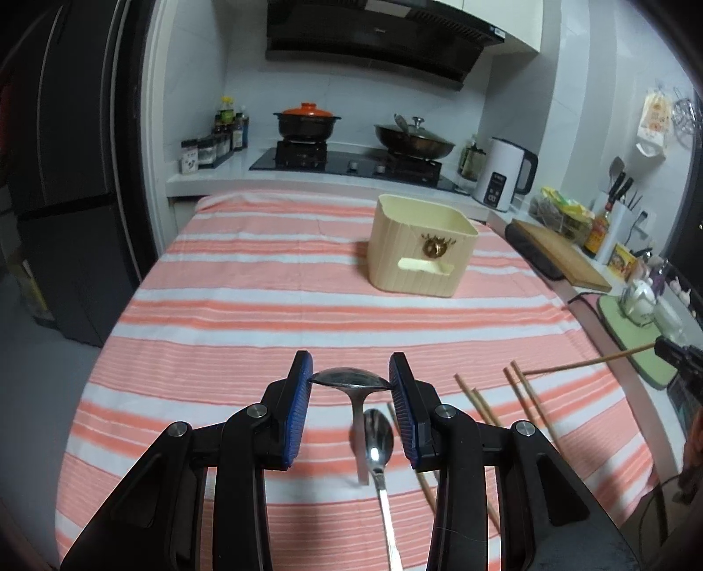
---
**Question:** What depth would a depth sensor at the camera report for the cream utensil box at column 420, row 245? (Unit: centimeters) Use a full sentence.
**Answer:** The z-distance from the camera to the cream utensil box at column 420, row 245 is 39.5 centimeters.

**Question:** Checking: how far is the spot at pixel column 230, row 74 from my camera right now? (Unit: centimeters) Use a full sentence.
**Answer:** The estimated depth of the spot at pixel column 230, row 74 from the camera is 85.3 centimeters.

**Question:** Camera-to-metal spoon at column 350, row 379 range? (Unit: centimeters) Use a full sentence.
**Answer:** Measured from the camera, the metal spoon at column 350, row 379 is 8.8 centimeters away.

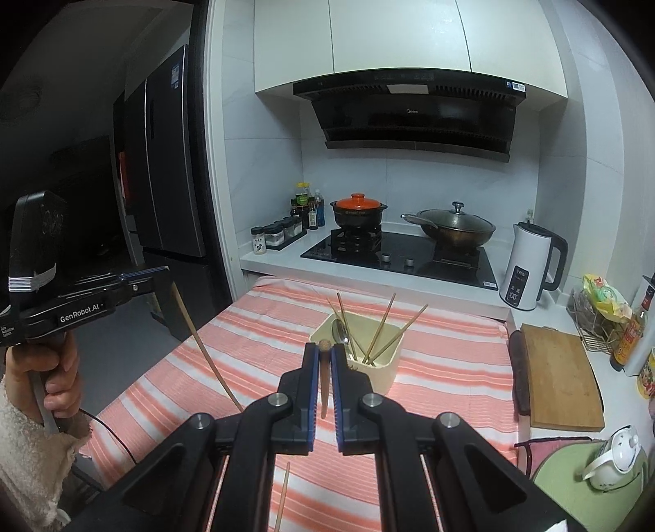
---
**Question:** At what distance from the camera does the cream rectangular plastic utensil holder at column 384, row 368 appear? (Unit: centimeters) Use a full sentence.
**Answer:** From where the picture was taken, the cream rectangular plastic utensil holder at column 384, row 368 is about 40.5 centimeters away.

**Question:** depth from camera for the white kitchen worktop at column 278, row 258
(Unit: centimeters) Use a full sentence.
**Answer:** The range from the camera to the white kitchen worktop at column 278, row 258 is 100.8 centimeters.

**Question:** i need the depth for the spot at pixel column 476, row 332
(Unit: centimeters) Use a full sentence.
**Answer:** From the viewpoint of this photo, the spot at pixel column 476, row 332 is 60.7 centimeters away.

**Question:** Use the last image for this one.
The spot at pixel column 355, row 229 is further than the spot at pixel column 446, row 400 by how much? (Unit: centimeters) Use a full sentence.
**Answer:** The depth of the spot at pixel column 355, row 229 minus the depth of the spot at pixel column 446, row 400 comes out to 60.4 centimeters.

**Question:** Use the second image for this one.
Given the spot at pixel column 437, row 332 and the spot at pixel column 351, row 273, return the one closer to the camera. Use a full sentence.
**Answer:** Comparing the spot at pixel column 437, row 332 and the spot at pixel column 351, row 273, the smaller distance from the camera belongs to the spot at pixel column 437, row 332.

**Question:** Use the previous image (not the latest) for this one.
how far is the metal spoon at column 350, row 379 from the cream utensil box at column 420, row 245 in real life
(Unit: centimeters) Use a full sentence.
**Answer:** distance from the cream utensil box at column 420, row 245 to the metal spoon at column 350, row 379 is roughly 33.9 centimeters

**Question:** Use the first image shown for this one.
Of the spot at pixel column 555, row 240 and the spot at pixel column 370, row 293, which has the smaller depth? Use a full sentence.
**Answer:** Looking at the spot at pixel column 555, row 240 and the spot at pixel column 370, row 293, the camera sits closer to the spot at pixel column 370, row 293.

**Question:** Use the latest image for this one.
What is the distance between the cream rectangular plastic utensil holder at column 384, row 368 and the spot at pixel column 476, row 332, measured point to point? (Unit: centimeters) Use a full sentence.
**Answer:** As the crow flies, the cream rectangular plastic utensil holder at column 384, row 368 to the spot at pixel column 476, row 332 is 38.6 centimeters.

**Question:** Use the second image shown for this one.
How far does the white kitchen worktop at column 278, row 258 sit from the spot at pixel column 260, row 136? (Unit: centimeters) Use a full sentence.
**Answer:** The real-world distance between the spot at pixel column 260, row 136 and the white kitchen worktop at column 278, row 258 is approximately 57.2 centimeters.

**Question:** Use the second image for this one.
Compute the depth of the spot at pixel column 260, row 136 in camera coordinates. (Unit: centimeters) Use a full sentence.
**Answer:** The estimated depth of the spot at pixel column 260, row 136 from the camera is 97.7 centimeters.

